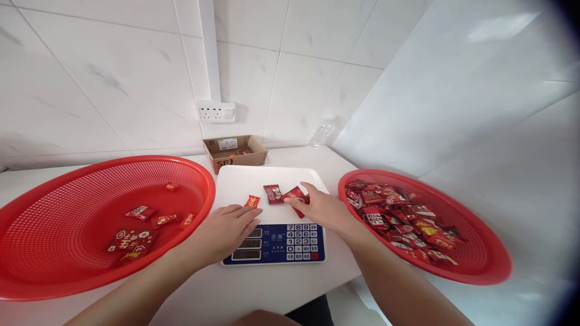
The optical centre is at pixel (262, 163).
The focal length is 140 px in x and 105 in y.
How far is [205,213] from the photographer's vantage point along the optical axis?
0.954ft

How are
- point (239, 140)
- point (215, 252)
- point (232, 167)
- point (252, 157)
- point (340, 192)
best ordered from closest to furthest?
1. point (215, 252)
2. point (340, 192)
3. point (232, 167)
4. point (252, 157)
5. point (239, 140)

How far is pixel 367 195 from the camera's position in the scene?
445 mm

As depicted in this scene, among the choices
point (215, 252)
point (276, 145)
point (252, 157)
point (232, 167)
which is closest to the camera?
point (215, 252)

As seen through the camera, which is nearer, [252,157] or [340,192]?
[340,192]

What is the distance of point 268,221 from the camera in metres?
0.323

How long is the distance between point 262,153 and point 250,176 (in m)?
0.155

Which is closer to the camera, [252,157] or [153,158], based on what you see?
[153,158]

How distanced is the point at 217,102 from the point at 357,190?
1.955 feet

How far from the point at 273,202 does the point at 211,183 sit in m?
0.163

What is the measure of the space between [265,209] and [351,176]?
295mm

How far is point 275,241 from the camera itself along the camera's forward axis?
1.035 ft

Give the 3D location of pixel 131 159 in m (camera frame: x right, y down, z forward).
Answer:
(-0.354, -0.016, 0.386)

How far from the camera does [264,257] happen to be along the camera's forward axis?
30.4 cm

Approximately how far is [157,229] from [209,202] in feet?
0.550

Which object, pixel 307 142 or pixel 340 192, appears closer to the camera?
pixel 340 192

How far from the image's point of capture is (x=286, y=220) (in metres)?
0.329

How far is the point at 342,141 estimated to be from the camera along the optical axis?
817mm

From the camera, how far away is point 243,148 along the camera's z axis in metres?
0.664

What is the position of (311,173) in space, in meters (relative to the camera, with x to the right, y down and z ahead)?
(0.156, 0.043, 0.457)

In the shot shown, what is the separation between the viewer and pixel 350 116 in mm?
722

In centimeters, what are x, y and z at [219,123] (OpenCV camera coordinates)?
(-16.1, -20.0, 53.2)

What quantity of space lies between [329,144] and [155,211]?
89.4cm
